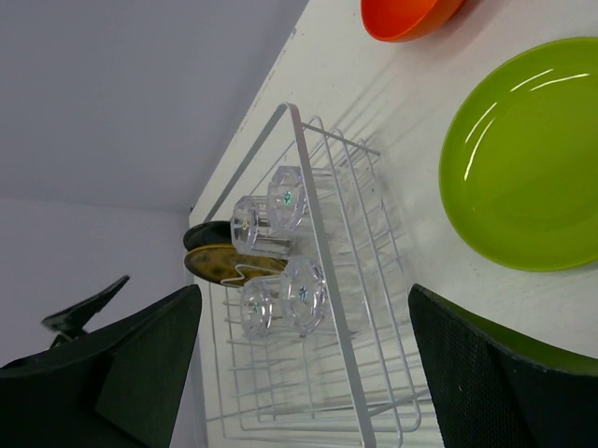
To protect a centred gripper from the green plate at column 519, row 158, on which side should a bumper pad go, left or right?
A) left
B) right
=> B)
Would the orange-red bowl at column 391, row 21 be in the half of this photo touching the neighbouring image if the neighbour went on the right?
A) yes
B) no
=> A)
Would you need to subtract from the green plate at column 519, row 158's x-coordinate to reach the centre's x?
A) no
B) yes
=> B)
